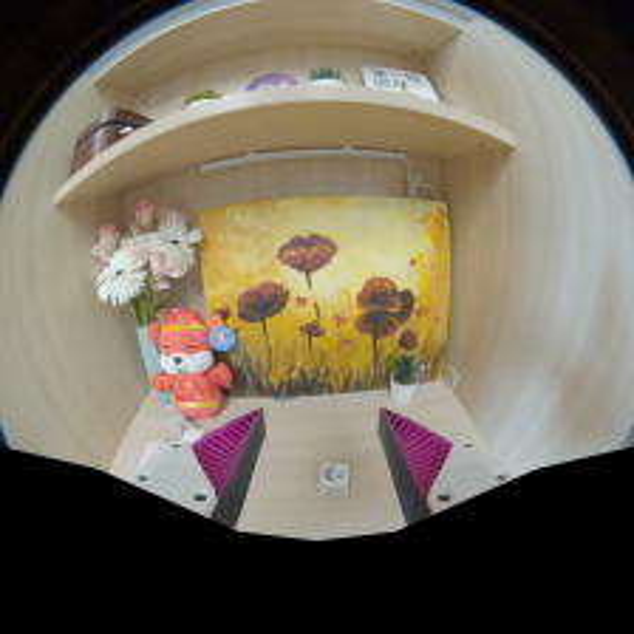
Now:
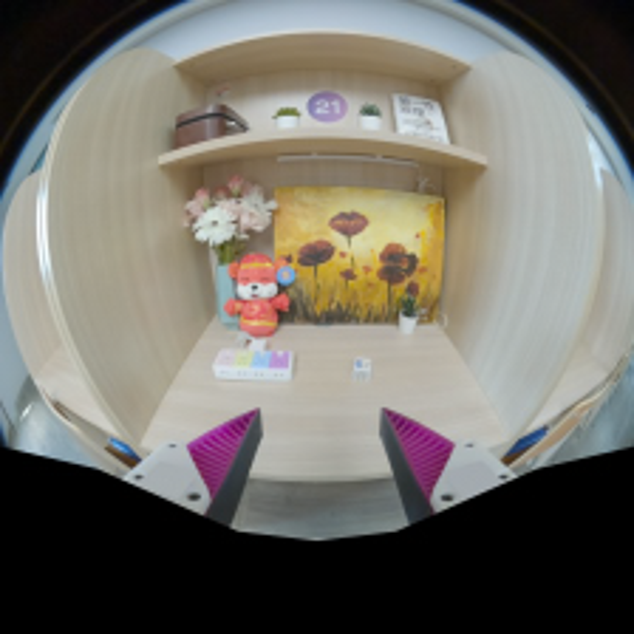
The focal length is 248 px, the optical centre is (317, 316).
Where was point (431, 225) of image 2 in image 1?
[431, 244]
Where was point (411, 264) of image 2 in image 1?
[405, 306]
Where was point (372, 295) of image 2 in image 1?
[349, 356]
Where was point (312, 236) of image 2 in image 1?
[255, 277]
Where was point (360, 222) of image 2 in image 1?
[324, 249]
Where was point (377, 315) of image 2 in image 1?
[359, 381]
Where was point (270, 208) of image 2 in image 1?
[192, 241]
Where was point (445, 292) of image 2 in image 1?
[454, 338]
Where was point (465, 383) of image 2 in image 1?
hidden
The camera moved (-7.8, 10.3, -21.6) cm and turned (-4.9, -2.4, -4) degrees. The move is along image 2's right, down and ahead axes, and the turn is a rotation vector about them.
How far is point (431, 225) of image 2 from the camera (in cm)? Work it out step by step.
Match in image 1: (431, 244)
Lens distortion: too large to triangulate
Depth by eye ≈ 63.2 cm
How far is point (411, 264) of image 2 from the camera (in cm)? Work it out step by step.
Match in image 1: (405, 306)
Lens distortion: too large to triangulate
Depth by eye ≈ 67.6 cm
